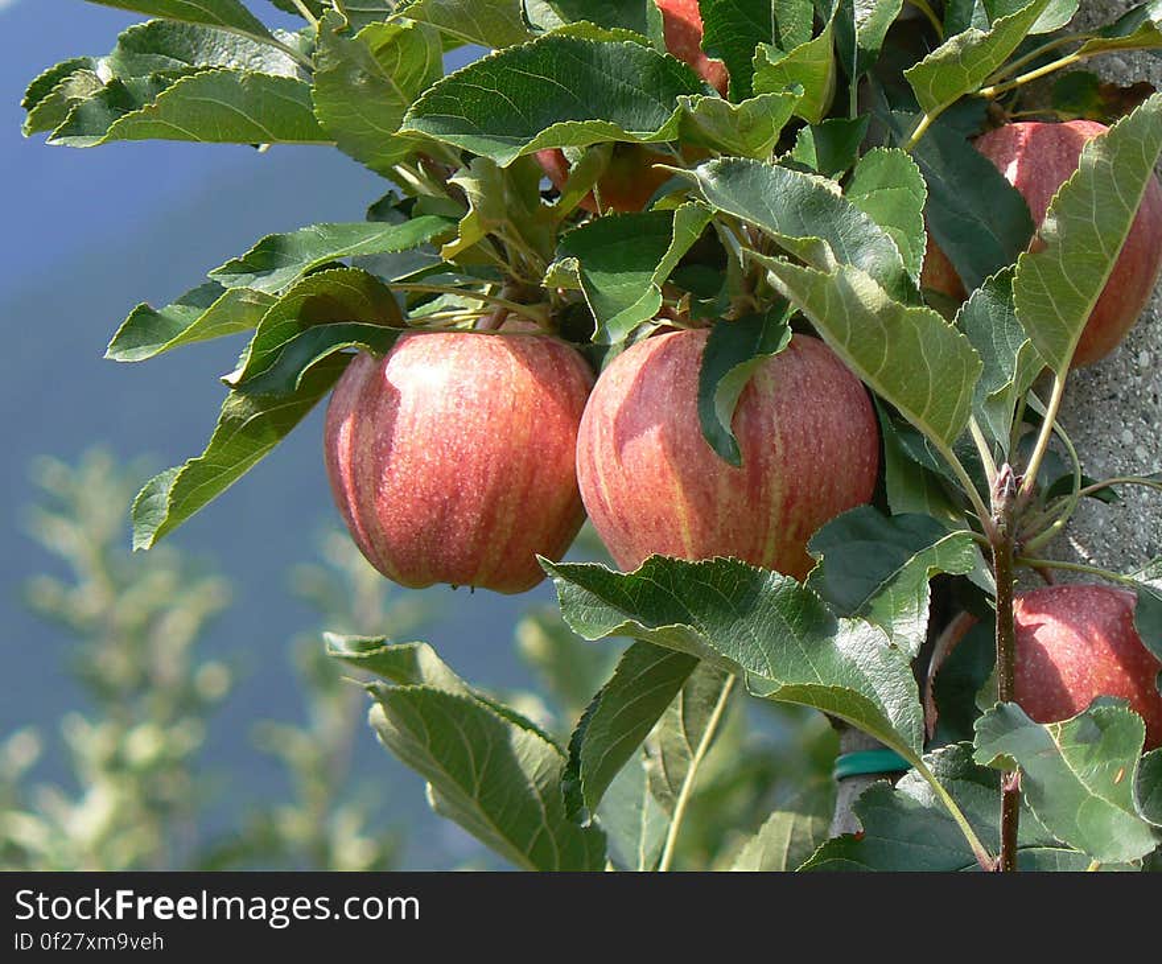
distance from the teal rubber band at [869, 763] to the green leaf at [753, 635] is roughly 131 millimeters
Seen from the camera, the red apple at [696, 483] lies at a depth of 592 millimeters.
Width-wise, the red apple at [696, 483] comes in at 77 millimeters.
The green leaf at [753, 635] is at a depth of 554 millimeters.
